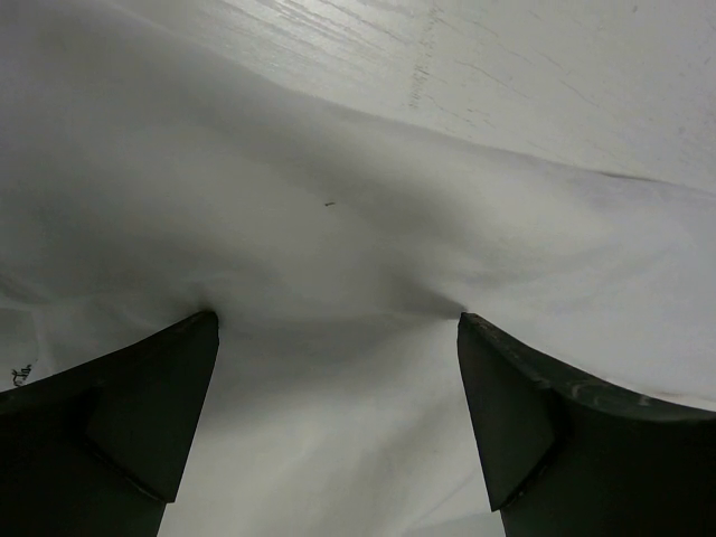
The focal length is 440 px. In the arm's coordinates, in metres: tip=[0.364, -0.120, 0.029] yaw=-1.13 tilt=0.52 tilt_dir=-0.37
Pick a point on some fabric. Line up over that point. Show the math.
Fabric: pixel (175, 185)
Where the gripper would land: (324, 306)
Offset right in the image ≈ -0.041 m
Offset up in the image ≈ 0.049 m
Image right, in the arm's axes = (cos(yaw), sin(yaw)) = (cos(-1.13), sin(-1.13)) = (0.427, -0.904)
Image up, in the arm's axes = (-sin(yaw), cos(yaw)) = (0.904, 0.427)
Move = offset right · image right + offset up · image up = -0.041 · (0.427, -0.904) + 0.049 · (0.904, 0.427) = (0.027, 0.058) m
Goal = tip + move = (0.364, -0.120) + (0.027, 0.058) = (0.391, -0.062) m
Length of the move = √(0.027² + 0.058²) = 0.064 m
Lined up already (within 0.02 m)? 0.064 ≥ 0.02, so no
